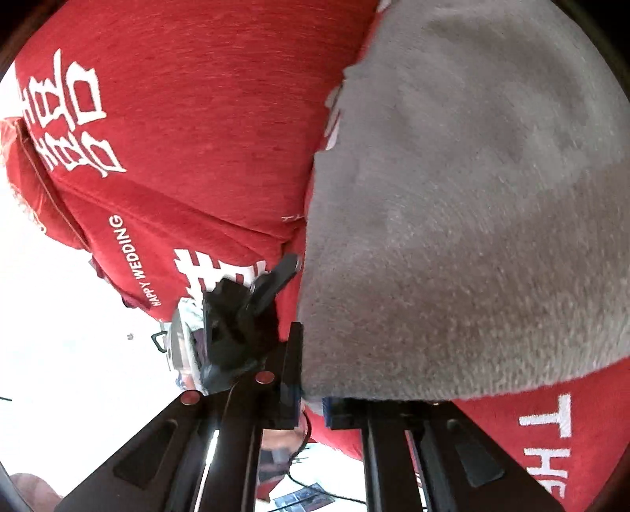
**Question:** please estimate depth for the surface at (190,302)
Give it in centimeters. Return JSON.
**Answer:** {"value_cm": 77.1}

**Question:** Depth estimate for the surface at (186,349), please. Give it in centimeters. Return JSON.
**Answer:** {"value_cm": 76.2}

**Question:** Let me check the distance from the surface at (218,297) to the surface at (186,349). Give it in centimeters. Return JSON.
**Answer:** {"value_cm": 72.9}

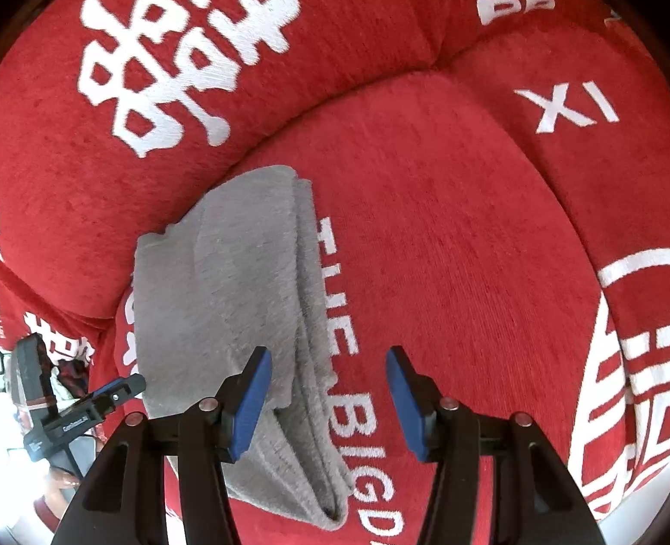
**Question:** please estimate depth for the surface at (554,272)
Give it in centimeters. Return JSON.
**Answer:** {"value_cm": 12.3}

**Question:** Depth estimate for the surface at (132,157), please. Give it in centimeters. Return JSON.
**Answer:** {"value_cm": 17.3}

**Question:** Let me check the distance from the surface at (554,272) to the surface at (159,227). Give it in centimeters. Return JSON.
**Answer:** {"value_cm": 39.5}

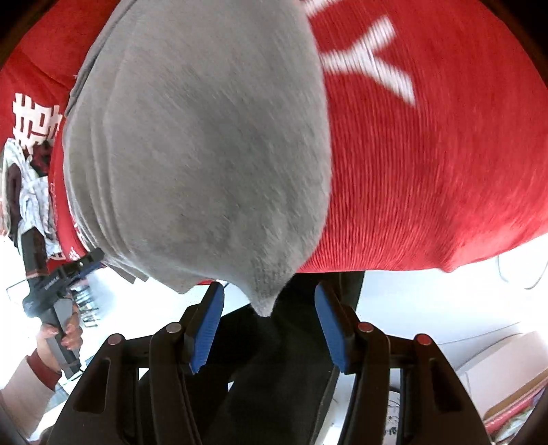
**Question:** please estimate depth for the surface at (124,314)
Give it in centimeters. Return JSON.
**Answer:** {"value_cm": 84.9}

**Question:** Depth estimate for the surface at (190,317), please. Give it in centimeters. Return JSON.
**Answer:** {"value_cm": 8.7}

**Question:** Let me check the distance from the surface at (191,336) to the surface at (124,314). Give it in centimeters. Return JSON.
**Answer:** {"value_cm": 112.8}

